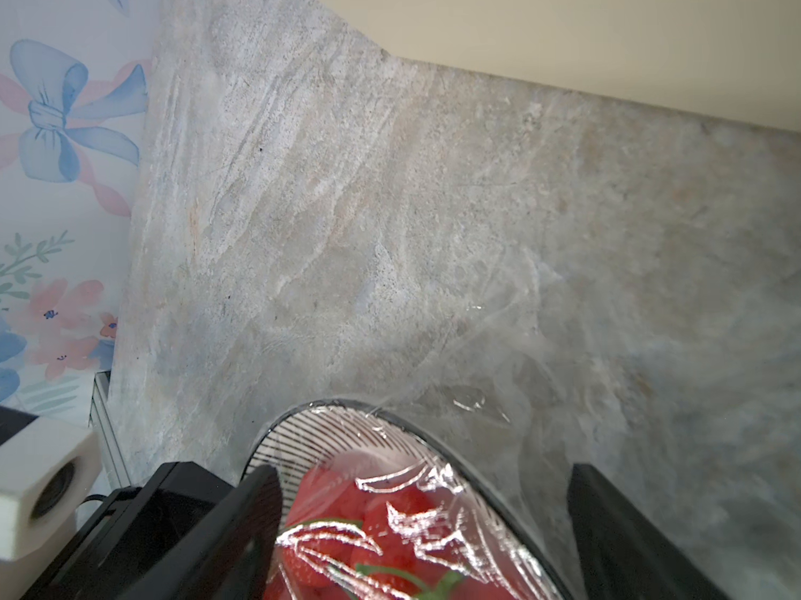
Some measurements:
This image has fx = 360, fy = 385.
**Can you confirm the jaws are lined up with the plastic wrap located at (394, 525) to within 1 inch?**
no

